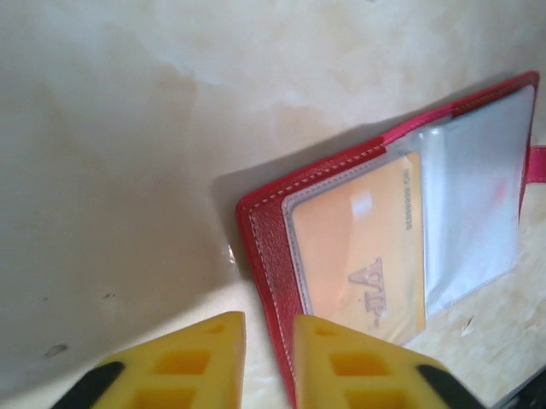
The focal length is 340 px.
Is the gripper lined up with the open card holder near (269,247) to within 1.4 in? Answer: Yep
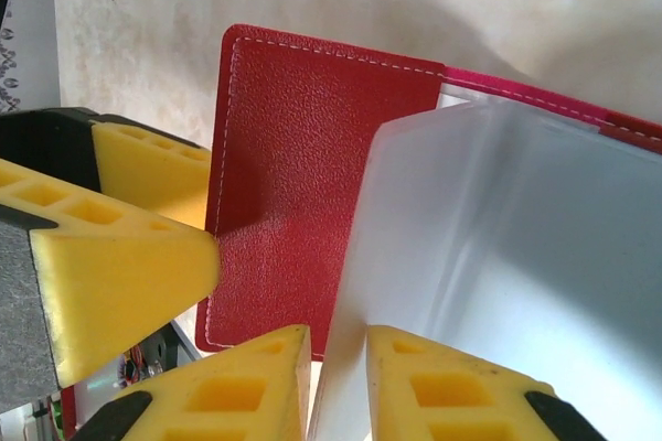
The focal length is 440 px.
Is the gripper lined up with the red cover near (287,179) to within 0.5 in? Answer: Nope
